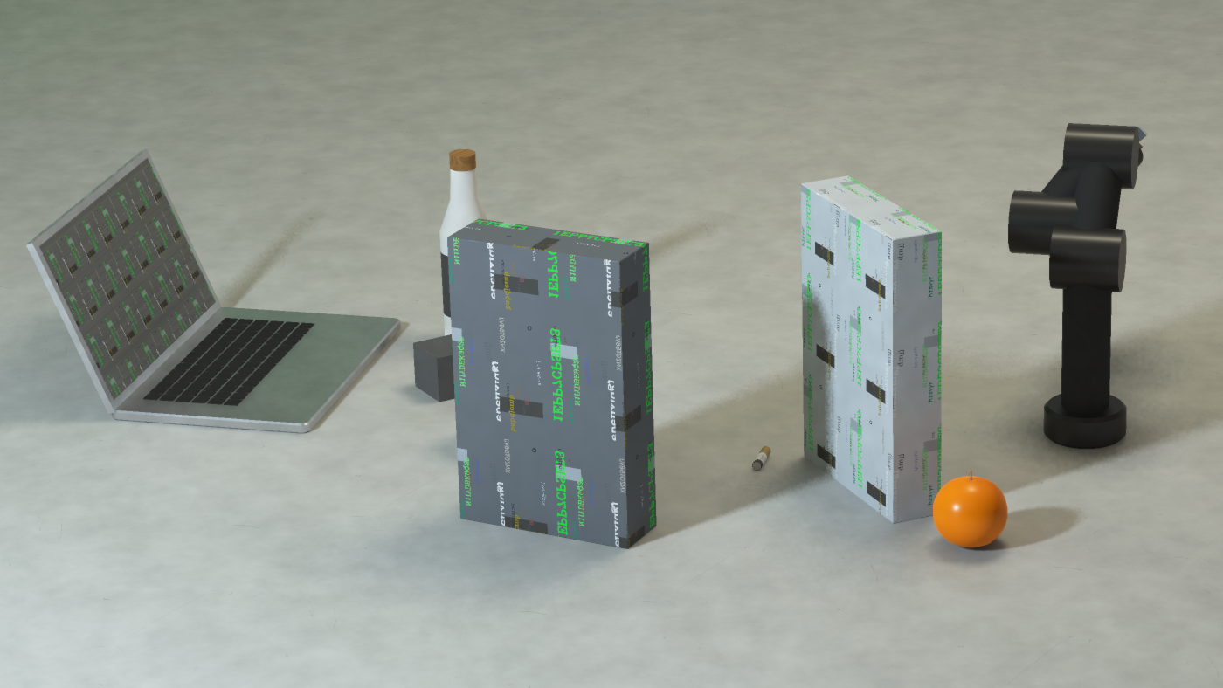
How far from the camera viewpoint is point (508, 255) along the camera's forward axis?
359.4 cm

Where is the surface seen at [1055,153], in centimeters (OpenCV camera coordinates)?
(58.9, -25.3, 481.7)

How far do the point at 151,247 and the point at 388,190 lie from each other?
0.604m

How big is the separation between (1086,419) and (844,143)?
111.4 centimetres

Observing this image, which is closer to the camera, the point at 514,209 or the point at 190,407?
the point at 190,407

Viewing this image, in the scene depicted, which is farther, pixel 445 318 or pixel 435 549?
pixel 445 318

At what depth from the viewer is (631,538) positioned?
364.6cm

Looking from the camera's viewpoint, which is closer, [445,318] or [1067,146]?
[1067,146]

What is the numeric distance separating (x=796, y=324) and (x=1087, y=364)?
1.620 ft

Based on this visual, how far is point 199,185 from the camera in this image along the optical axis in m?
4.795

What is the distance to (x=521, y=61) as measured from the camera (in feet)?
17.387

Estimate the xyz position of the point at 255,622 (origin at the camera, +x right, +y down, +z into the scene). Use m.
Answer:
(-0.344, 0.270, 3.506)

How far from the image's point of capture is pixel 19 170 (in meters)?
4.878

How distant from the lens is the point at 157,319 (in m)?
4.163

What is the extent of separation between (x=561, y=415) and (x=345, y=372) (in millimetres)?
535

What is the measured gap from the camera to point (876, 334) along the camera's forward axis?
3646 mm

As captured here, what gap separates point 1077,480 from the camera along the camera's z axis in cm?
377.6
